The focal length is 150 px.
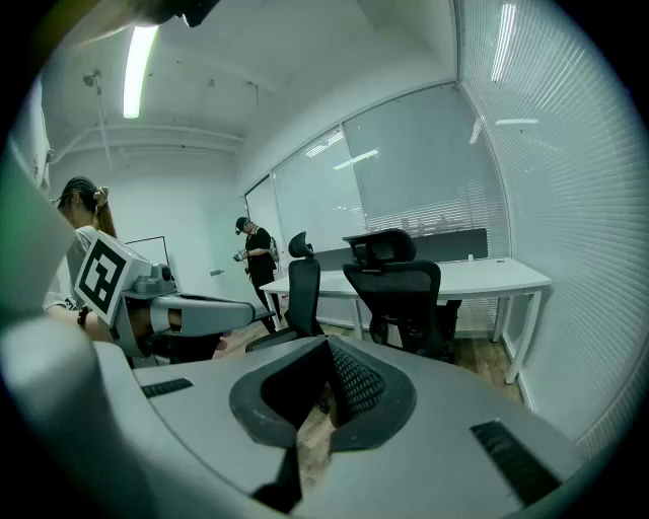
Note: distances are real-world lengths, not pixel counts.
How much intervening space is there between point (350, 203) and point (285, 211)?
109.4 centimetres

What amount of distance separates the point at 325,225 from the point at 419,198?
110.6cm

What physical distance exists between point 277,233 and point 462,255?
2.521 metres

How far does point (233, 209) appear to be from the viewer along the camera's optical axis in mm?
2842

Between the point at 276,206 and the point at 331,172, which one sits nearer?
the point at 331,172

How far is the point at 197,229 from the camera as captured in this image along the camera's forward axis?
231.5cm

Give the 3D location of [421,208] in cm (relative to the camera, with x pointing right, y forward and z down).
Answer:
(87.2, 124.0, -46.8)

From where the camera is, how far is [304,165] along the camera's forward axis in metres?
1.865

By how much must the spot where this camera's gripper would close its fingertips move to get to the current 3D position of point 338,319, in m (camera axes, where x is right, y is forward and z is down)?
(0.176, 1.995, 0.816)

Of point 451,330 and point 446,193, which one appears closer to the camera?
point 451,330

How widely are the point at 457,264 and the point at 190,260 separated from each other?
12.271ft

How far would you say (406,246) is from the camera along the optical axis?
591mm

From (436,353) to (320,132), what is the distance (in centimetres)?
243.3

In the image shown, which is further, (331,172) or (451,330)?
(331,172)

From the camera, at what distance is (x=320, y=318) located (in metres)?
2.287

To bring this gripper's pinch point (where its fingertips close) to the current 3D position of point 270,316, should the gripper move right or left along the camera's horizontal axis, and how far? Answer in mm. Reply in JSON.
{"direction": "left", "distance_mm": 468}

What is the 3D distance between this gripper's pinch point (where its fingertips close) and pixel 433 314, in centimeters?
80.1

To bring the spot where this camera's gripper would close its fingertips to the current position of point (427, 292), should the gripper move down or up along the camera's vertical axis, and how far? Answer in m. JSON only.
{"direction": "down", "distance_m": 0.091}

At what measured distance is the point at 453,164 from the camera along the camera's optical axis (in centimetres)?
97.9

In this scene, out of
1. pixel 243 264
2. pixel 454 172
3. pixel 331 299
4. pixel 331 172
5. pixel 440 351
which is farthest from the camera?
pixel 243 264

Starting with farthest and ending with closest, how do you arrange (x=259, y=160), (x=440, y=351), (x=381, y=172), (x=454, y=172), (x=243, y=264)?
1. (x=243, y=264)
2. (x=259, y=160)
3. (x=381, y=172)
4. (x=454, y=172)
5. (x=440, y=351)

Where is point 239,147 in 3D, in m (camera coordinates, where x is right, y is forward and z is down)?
(-1.914, 2.679, -2.474)

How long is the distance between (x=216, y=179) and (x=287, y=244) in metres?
2.195

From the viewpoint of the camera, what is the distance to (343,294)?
1.125 metres

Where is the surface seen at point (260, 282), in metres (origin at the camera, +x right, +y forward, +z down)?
(-0.984, 2.156, 0.344)

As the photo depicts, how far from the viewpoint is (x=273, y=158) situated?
2.178 meters

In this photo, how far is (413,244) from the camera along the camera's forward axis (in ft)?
1.919
